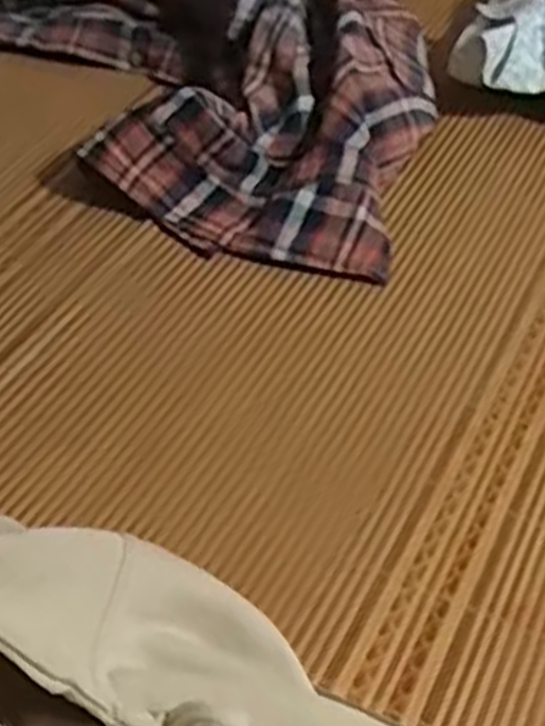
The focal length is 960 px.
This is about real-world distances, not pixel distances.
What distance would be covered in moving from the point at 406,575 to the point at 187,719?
0.165m

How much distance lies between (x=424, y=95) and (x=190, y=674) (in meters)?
0.499

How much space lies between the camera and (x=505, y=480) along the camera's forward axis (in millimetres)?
521

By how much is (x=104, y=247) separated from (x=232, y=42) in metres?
0.197

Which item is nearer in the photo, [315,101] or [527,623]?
[527,623]

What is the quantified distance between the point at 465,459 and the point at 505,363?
0.086 metres

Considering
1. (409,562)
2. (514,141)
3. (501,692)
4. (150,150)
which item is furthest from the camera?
(514,141)

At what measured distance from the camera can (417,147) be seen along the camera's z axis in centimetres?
71.7

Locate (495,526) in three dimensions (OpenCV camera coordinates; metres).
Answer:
(0.118, 0.087, 0.498)

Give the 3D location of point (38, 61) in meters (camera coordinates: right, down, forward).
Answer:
(-0.185, -0.237, 0.781)

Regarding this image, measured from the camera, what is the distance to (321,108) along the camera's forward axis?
672mm

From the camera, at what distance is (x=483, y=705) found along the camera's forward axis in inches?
16.49

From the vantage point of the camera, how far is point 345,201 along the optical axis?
2.102ft

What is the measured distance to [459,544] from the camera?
48.7cm

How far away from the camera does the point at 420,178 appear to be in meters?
0.712

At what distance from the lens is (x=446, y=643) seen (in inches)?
17.43

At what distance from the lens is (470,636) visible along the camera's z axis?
44.8cm

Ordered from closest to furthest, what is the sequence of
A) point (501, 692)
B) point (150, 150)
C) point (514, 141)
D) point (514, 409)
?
point (501, 692), point (514, 409), point (150, 150), point (514, 141)

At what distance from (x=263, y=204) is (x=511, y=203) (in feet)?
0.594

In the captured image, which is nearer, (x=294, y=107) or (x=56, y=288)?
(x=56, y=288)

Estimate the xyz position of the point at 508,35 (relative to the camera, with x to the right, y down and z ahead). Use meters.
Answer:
(0.175, -0.241, 0.732)

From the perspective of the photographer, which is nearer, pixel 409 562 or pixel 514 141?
pixel 409 562

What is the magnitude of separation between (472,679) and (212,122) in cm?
38.9
